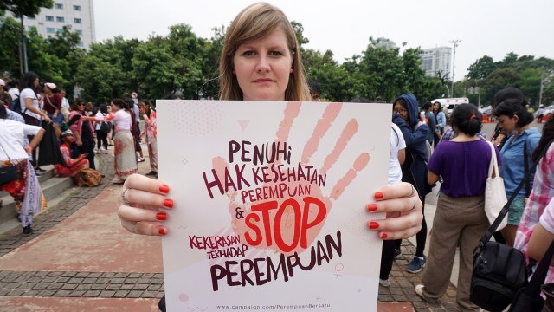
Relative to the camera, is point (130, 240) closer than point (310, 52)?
Yes

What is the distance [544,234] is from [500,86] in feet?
279

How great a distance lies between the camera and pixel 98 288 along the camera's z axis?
123 inches

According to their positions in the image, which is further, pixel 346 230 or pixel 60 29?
pixel 60 29

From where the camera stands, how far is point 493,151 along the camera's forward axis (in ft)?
8.94

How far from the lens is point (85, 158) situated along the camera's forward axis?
7.20 metres

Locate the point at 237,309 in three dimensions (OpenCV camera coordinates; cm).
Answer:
(-14, 53, 104)

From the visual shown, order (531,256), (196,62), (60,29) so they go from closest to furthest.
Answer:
(531,256)
(196,62)
(60,29)

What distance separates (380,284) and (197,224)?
9.55 ft

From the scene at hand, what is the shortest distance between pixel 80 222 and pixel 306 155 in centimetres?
521

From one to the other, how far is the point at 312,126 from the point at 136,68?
2989cm

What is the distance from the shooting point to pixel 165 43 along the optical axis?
2809 cm

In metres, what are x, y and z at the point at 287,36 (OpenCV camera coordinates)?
(0.05, -0.53, 1.33)

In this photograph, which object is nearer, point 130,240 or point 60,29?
point 130,240

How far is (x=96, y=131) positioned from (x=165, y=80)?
15.3 m

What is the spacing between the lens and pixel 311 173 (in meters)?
1.01

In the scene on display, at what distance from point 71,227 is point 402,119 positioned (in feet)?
16.7

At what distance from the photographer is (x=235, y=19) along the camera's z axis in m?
1.32

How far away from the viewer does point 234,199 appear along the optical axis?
100cm

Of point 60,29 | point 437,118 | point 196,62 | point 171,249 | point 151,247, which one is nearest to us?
point 171,249

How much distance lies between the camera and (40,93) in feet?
22.4

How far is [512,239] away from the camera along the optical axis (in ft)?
9.78

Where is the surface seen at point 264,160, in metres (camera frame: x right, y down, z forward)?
(-0.04, 0.02, 0.99)
